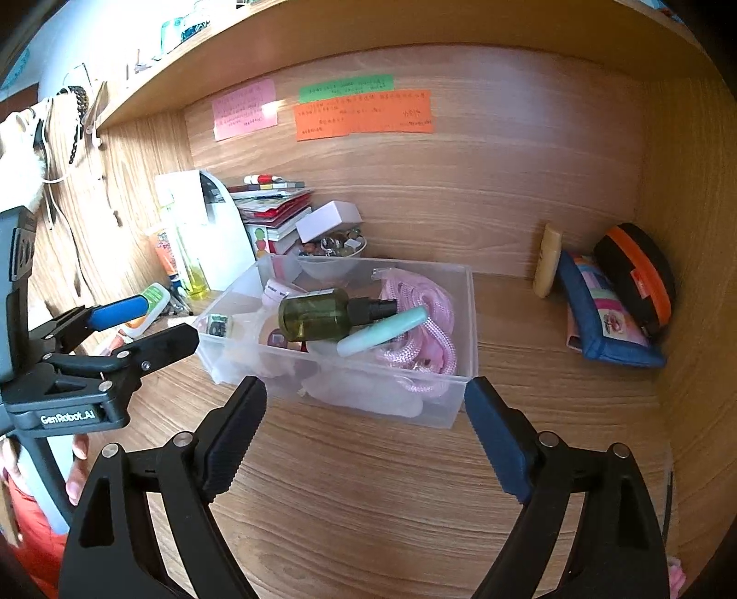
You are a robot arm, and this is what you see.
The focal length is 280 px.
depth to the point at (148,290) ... 0.39 metres.
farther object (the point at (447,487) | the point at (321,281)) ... The point at (321,281).
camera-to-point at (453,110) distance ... 0.29 metres.
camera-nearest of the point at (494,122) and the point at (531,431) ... The point at (531,431).
